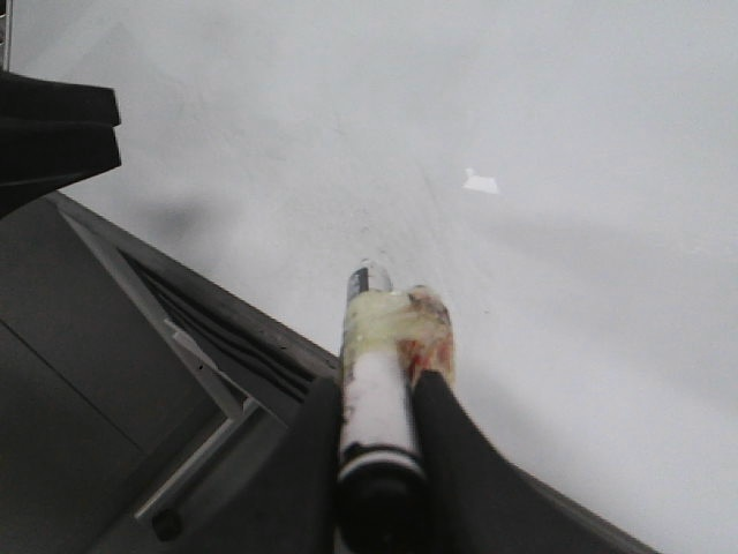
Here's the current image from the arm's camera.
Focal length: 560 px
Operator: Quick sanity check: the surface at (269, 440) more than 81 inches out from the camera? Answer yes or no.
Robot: No
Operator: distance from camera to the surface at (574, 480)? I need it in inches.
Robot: Approx. 10.4 inches
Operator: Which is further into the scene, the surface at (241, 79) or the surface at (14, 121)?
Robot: The surface at (241, 79)
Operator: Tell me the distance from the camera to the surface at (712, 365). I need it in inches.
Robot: Approx. 8.8 inches
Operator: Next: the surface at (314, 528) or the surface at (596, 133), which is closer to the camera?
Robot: The surface at (314, 528)
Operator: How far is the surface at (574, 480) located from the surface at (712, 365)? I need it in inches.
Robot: Approx. 3.3 inches
